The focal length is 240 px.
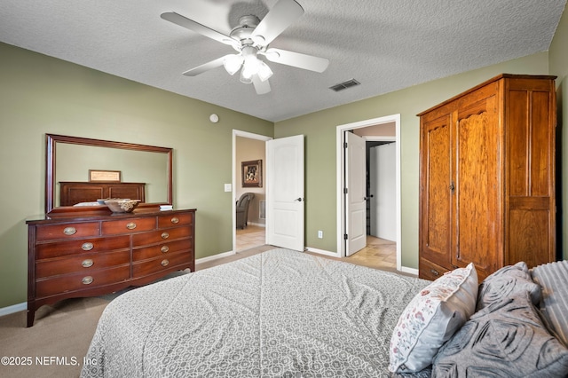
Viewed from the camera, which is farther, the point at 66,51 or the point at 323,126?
the point at 323,126

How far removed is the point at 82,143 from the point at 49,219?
956mm

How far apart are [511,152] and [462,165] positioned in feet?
1.22

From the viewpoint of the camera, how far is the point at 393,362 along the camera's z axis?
773 mm

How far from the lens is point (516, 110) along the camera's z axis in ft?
5.57

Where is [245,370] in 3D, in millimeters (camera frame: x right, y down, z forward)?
(-123, 580, 769)

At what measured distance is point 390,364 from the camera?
0.78m

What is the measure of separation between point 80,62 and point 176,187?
168cm

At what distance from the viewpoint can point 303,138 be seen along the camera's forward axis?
4254 millimetres

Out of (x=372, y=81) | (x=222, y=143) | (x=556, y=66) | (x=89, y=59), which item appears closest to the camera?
(x=556, y=66)

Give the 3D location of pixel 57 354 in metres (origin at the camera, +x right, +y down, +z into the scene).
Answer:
(-1.59, 1.16, 1.68)

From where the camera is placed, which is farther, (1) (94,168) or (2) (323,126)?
(2) (323,126)

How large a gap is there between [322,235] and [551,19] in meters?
3.39

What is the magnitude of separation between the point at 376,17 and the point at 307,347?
2230 millimetres

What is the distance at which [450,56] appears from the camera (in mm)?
2414

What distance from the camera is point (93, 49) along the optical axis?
2.27 m

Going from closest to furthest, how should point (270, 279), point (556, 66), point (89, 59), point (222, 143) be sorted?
point (270, 279), point (556, 66), point (89, 59), point (222, 143)

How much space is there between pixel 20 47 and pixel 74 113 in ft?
2.13

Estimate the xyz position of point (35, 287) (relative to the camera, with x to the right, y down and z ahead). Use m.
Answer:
(-2.07, 0.82, 2.01)

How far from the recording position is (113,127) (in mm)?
2824

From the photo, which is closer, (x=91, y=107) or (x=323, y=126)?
(x=91, y=107)

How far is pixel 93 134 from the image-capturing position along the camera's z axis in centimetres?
269

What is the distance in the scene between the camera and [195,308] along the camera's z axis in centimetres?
116
